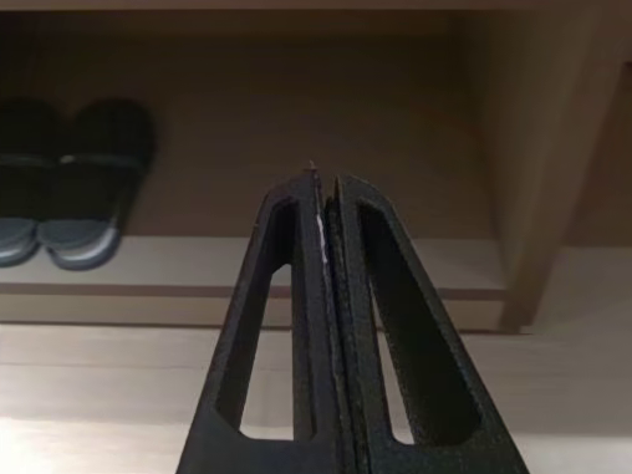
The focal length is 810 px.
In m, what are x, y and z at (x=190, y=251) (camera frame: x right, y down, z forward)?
(-0.143, 0.017, 0.914)

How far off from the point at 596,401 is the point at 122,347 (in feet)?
1.686

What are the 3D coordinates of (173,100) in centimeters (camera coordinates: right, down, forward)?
(-19.5, -18.6, 109.3)

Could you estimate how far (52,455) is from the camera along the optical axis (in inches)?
32.01

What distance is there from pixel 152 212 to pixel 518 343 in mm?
443

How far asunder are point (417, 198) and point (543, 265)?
0.598ft

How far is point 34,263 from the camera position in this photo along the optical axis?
89.3 centimetres

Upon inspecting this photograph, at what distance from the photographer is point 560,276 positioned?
988 mm

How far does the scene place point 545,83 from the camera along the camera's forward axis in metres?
0.769

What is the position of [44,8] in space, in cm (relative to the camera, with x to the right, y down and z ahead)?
(-22.0, -18.5, 64.1)

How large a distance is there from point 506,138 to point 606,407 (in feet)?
0.988

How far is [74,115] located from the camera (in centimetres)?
106.0

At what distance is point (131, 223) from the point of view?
940mm

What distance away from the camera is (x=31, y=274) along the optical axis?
88.5 cm

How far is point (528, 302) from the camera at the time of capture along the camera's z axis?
89.5 centimetres

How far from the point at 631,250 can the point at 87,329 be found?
65.6 cm

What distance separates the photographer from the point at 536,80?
795 millimetres

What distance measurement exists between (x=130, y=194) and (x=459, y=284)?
1.291 feet
